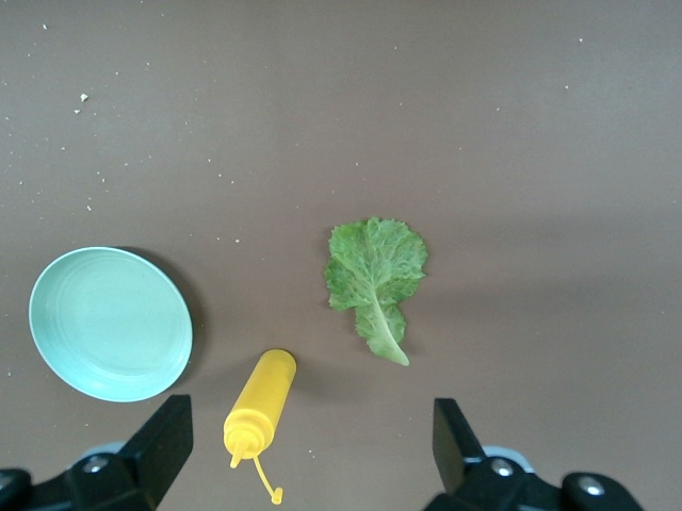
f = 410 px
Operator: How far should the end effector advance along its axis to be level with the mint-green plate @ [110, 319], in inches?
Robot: 13.5
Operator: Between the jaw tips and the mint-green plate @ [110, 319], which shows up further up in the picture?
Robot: The mint-green plate @ [110, 319]
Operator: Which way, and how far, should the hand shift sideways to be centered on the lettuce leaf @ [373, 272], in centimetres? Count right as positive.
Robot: 4.7
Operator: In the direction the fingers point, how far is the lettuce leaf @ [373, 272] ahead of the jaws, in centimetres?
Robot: 29.9
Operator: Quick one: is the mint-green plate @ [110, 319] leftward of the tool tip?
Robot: Yes
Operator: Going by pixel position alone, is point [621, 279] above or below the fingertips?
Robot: Above
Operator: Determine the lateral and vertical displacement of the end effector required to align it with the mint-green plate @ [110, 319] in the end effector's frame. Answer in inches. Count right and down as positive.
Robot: -10.9, 2.3
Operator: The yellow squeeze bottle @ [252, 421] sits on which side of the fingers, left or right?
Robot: left
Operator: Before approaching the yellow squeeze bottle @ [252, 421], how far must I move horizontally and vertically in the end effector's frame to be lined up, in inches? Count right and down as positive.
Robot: -2.8, 4.4
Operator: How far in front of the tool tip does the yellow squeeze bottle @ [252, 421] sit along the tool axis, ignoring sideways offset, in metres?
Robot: 0.195
